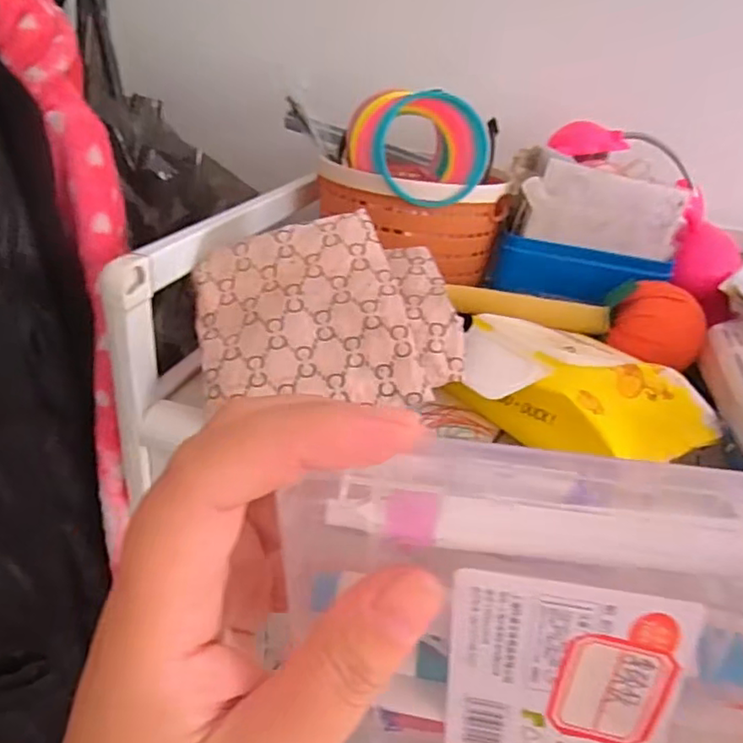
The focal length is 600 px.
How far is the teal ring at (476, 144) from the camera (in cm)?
47.0
